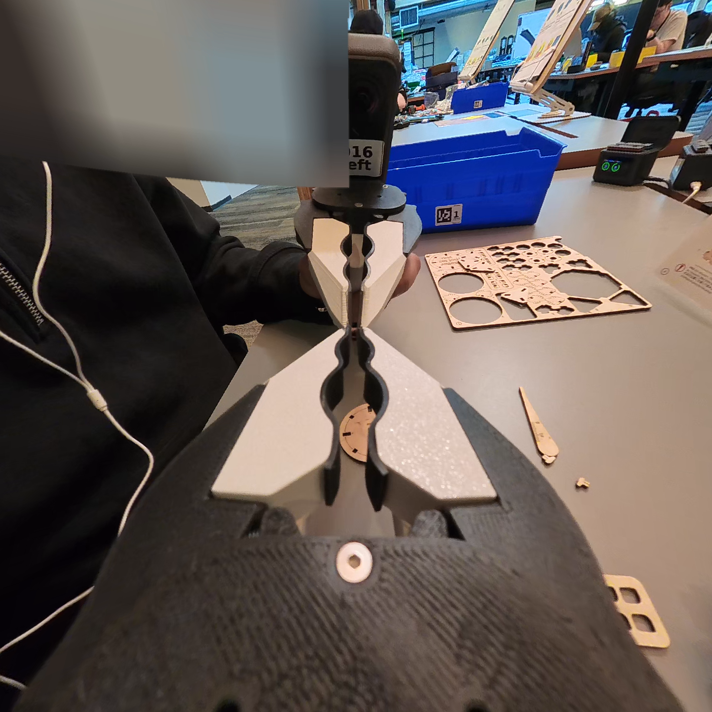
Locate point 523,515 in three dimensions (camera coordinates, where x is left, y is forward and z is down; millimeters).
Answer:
(-34, 61, 32)

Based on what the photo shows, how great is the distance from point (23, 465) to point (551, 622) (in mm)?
259

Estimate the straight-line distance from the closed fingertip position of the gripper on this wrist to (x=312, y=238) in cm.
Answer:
8.0

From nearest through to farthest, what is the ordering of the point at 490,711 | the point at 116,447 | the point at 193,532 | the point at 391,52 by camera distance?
the point at 490,711, the point at 193,532, the point at 391,52, the point at 116,447

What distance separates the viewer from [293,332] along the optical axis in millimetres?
344

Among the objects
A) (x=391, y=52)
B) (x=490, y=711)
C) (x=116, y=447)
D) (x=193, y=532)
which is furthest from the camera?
(x=116, y=447)

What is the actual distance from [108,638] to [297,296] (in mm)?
311

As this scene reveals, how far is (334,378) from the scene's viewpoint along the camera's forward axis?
3.92 inches

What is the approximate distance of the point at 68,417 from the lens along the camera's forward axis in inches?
7.72

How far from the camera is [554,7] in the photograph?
972mm

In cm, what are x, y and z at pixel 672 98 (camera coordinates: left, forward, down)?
(-301.2, 284.6, -245.7)

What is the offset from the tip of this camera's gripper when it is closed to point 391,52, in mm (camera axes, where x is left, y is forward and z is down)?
(-20, 17, -158)

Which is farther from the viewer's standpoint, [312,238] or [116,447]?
[116,447]

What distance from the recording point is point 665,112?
3.075 metres

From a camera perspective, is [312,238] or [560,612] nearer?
[560,612]

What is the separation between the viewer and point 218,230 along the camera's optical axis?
1.354 feet

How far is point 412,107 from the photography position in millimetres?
1970

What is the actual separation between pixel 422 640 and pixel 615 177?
29.94 inches

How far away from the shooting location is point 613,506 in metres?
0.169

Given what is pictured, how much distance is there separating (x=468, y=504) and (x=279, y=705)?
44mm

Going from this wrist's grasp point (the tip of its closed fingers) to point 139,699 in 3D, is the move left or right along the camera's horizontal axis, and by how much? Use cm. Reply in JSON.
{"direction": "left", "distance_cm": 2.7}

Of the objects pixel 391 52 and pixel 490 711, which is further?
pixel 391 52

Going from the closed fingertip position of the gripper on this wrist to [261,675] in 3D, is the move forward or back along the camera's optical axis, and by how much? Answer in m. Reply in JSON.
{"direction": "back", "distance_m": 0.114}

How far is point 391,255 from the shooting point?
0.604 ft

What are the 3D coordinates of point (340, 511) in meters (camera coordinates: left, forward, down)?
(0.010, 0.189, 0.098)

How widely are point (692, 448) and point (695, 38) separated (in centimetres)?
436.1

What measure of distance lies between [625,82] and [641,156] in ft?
3.566
